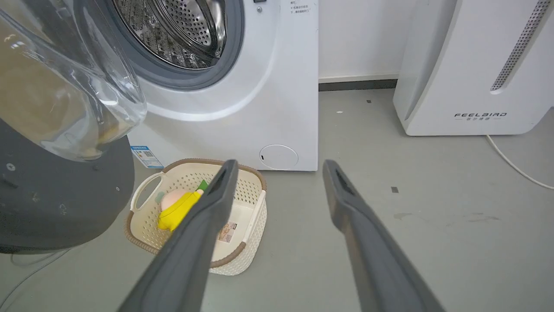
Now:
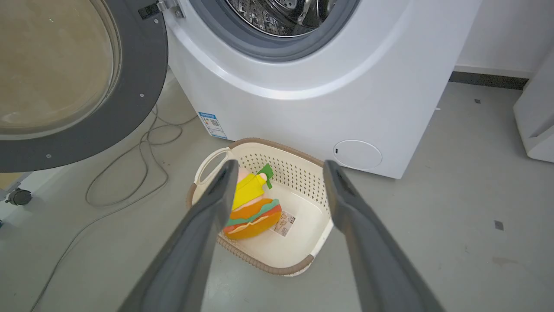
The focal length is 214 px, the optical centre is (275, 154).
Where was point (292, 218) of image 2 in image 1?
[234, 225]
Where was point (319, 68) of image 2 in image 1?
[228, 91]
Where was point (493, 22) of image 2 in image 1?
[364, 42]
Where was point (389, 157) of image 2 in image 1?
[302, 153]
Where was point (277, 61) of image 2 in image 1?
[193, 89]
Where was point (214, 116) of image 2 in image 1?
[146, 147]
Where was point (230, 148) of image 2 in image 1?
[164, 172]
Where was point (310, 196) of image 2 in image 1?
[247, 200]
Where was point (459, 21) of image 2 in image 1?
[308, 46]
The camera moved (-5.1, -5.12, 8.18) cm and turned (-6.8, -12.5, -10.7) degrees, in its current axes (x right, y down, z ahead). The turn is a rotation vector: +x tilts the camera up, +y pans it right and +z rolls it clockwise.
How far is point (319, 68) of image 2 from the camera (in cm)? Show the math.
Same point in image 1: (228, 91)
Lens distortion: small
Without the rotation = (228, 91) rotated by (6.8, 12.5, 10.7) degrees = (289, 60)
Disparity in x = 289 - 319 = -30 px
Pixels from centre = 289 - 275 = 14 px
Depth = (focal length * move right - pixels from centre * move ahead) / disparity = (214 * (-5.1) - 14 * 8.18) / (-30) = (-1091.4 - 114.52) / (-30) = -1205.92 / (-30) = 40.2 cm
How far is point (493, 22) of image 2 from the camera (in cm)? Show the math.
Same point in image 1: (364, 42)
Lens distortion: too large to triangulate
Estimated depth: about 58.4 cm
